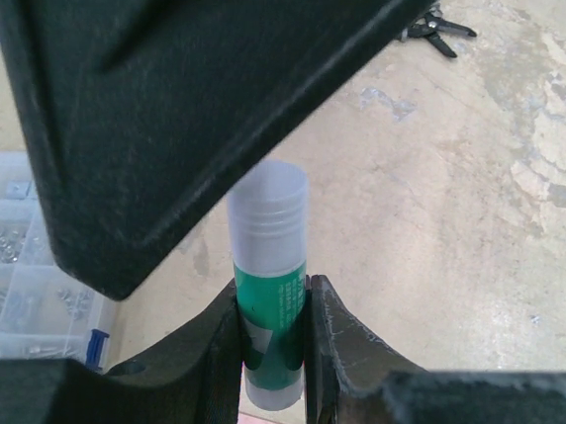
the depth at pixel (137, 310)?
Answer: approximately 13.8 inches
the depth at pixel (36, 297)?
Answer: approximately 12.7 inches
the depth at pixel (349, 396)?
Answer: approximately 2.6 inches
the depth at pixel (518, 356)?
Answer: approximately 12.5 inches
the depth at pixel (141, 363)?
Answer: approximately 3.1 inches
the depth at pixel (146, 100)?
Answer: approximately 2.3 inches
I'd like the distance from the camera to pixel (387, 318).
Answer: approximately 13.2 inches
In the actual world, pixel (518, 356) is how far from pixel (137, 310)?
Answer: approximately 12.0 inches
